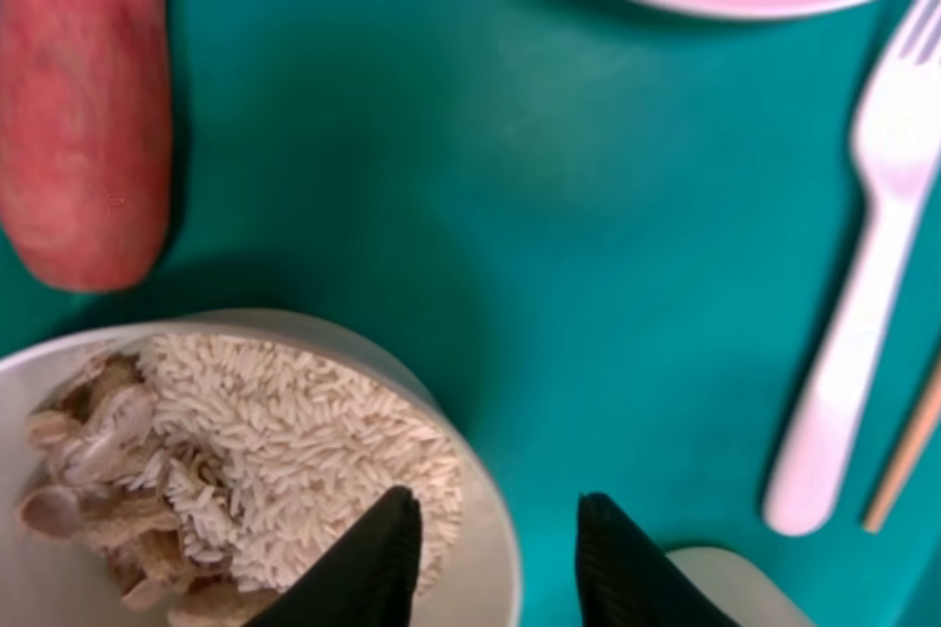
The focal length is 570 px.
Along the image's vertical axis, the fork at (865, 262) is displaced from the carrot at (82, 140) in this direction: down.
Horizontal move in the image needed to bring the fork at (865, 262) to the carrot at (82, 140): left.
To reach the fork at (865, 262), the teal tray at (516, 209) would have to move horizontally in the image, toward the right.
the fork at (865, 262) is the destination; in depth from the camera, the carrot at (82, 140) goes farther
